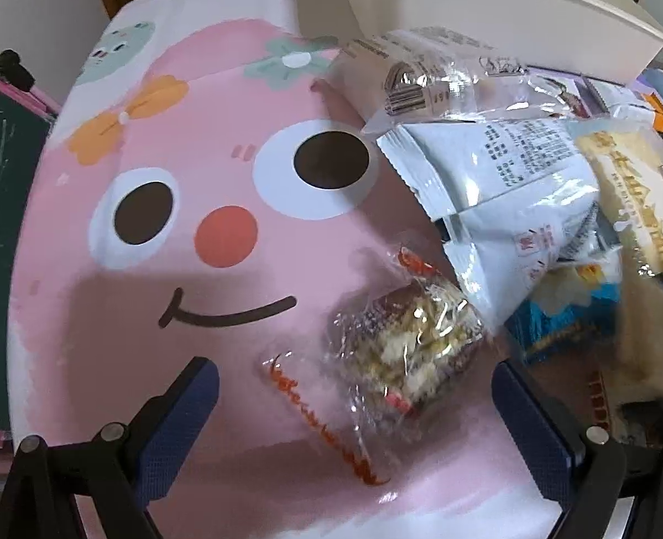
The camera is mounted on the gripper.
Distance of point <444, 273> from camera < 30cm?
Yep.
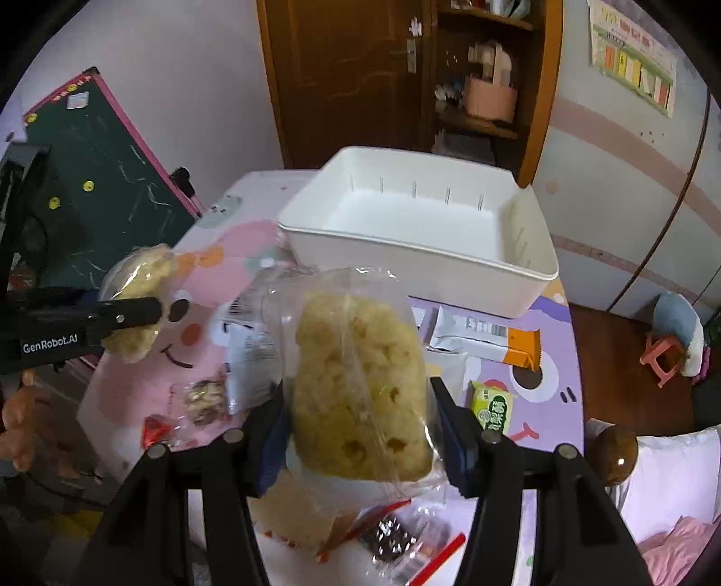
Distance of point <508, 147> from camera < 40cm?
Nope.
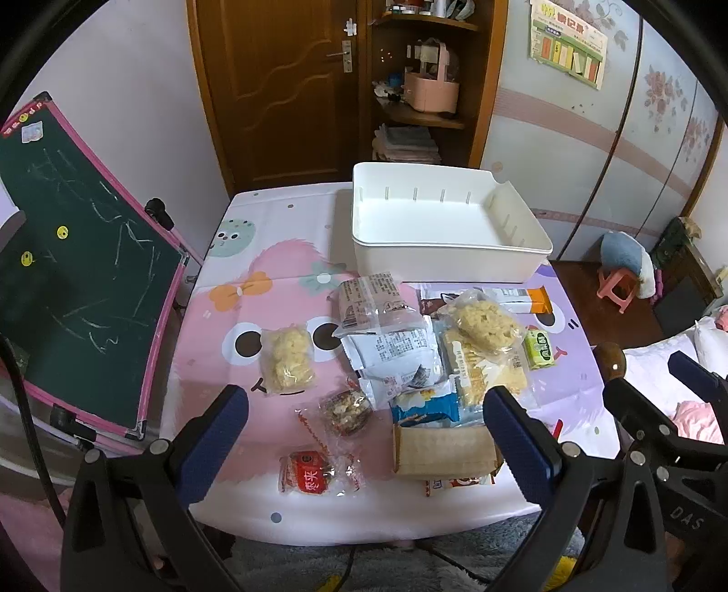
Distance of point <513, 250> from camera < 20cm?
Nope.
